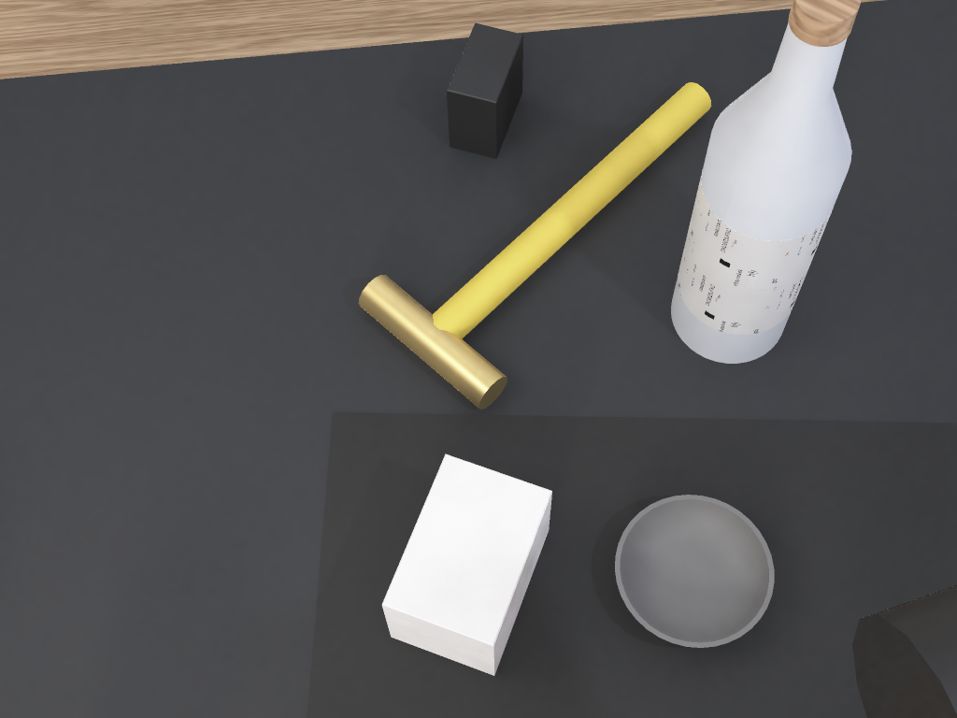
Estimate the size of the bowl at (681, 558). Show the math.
Physical size ≈ 9.3 cm
Edges: (638, 514), (751, 628)
Apparent size = √((751 − 638)² + (628 − 514)²) = 161 px
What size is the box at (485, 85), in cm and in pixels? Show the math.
Physical size ≈ 8.9 cm
Edges: (461, 150), (507, 30)
Apparent size = √((507 − 461)² + (150 − 30)²) = 129 px
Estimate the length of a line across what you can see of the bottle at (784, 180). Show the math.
Physical size ≈ 7.3 cm
Edges: (705, 161), (839, 193)
Apparent size = √((839 − 705)² + (193 − 161)²) = 138 px
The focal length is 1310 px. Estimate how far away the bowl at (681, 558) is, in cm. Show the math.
Distance from the camera = focal length × physical size ÷ apparent size = 1310 × 9.3 ÷ 161 = 75.7 cm
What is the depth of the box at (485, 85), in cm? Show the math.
Distance from the camera = focal length × physical size ÷ apparent size = 1310 × 8.9 ÷ 129 = 90.4 cm
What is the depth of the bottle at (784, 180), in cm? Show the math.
Distance from the camera = focal length × physical size ÷ apparent size = 1310 × 7.3 ÷ 138 = 69.3 cm
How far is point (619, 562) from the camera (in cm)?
77.0
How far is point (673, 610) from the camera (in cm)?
77.7
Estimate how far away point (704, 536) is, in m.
0.796
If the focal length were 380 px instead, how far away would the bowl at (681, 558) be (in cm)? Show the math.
Distance from the camera = focal length × physical size ÷ apparent size = 380 × 9.3 ÷ 161 = 22.0 cm
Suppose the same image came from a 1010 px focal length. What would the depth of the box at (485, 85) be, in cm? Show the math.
Distance from the camera = focal length × physical size ÷ apparent size = 1010 × 8.9 ÷ 129 = 69.7 cm
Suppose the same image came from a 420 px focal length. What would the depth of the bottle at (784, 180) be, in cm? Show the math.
Distance from the camera = focal length × physical size ÷ apparent size = 420 × 7.3 ÷ 138 = 22.2 cm
